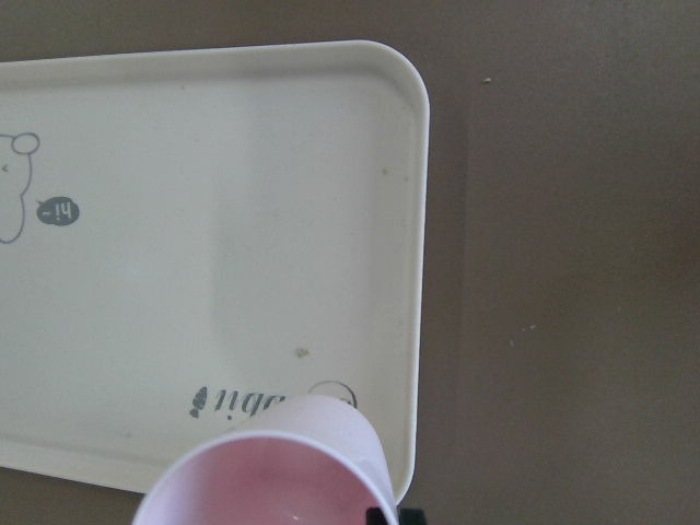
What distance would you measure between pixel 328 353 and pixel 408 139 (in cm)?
10.8

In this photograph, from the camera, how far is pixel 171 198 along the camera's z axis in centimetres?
26.3

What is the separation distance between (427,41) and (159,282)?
179mm

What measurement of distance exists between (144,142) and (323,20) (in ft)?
0.366

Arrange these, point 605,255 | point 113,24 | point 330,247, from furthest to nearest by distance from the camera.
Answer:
point 113,24, point 330,247, point 605,255

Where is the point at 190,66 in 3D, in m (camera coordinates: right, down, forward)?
(-0.082, -0.100, 0.258)

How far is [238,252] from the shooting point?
25.4 centimetres

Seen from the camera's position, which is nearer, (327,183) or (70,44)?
(327,183)

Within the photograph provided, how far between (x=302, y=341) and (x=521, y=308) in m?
0.103

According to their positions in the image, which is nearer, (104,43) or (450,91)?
(450,91)

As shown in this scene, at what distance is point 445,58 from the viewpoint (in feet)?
0.760

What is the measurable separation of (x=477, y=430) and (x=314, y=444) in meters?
0.091

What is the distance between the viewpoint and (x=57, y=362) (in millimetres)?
280

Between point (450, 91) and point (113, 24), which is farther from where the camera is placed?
point (113, 24)

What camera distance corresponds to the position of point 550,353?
0.728 feet

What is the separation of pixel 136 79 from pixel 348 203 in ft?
0.440

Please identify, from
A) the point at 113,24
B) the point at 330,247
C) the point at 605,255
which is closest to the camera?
the point at 605,255

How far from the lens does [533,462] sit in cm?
22.4

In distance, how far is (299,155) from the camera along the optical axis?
9.71 inches

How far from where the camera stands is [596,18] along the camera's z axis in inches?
8.53

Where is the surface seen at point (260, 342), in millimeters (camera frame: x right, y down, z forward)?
(-45, 41, 252)

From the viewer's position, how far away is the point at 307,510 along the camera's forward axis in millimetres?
213

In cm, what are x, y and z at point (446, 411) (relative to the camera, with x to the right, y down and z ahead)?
(4.4, 6.9, 23.2)
